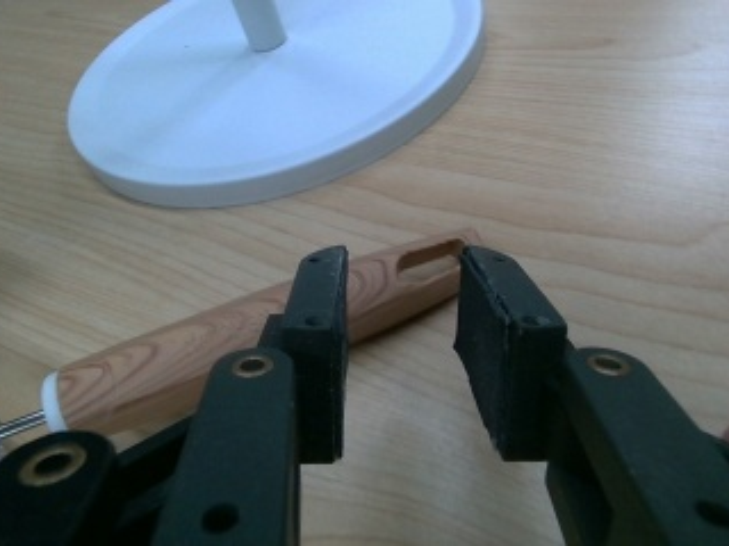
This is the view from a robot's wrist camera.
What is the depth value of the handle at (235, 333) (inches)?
4.9 inches

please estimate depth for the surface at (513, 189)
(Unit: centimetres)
16.8 centimetres

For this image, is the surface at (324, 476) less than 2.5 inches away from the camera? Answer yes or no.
no

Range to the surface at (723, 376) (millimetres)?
117 millimetres

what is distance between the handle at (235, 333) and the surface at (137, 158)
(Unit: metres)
0.124 metres

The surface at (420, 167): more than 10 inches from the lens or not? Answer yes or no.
no

